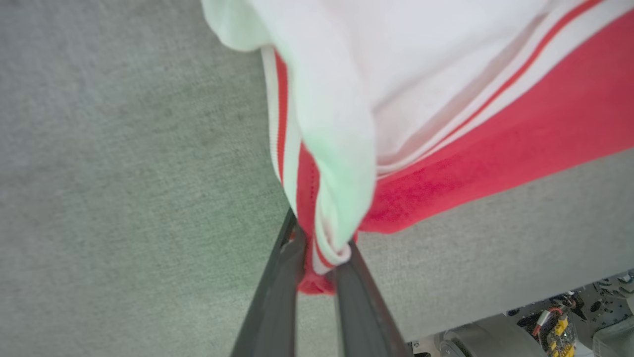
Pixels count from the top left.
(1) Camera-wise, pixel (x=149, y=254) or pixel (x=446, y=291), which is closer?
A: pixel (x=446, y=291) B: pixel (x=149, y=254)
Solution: B
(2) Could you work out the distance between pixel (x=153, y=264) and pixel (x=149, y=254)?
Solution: 0.006m.
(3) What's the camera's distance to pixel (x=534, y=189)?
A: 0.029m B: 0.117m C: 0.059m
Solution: B
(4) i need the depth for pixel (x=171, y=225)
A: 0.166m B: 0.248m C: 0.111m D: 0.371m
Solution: C
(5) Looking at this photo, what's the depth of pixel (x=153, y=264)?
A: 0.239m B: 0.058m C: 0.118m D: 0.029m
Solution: C
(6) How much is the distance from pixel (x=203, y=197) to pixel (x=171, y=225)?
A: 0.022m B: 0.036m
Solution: A
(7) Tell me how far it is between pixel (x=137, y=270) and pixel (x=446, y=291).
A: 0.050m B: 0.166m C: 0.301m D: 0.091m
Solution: B
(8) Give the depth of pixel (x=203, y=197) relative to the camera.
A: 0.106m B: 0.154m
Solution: A
